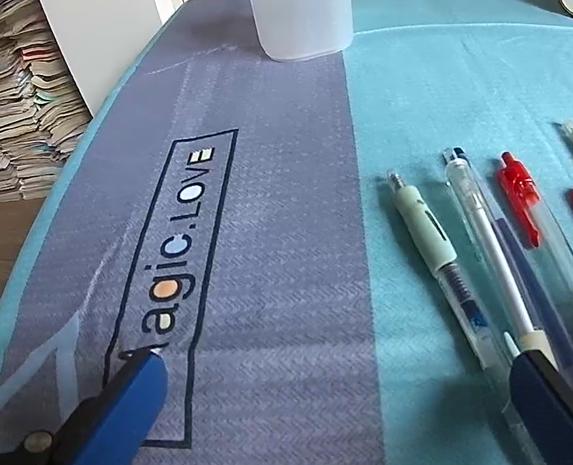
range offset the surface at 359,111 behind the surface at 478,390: 4.0 inches.
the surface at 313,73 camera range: 9.8 inches.
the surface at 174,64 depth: 11.6 inches.
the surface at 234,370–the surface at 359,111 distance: 5.9 inches.
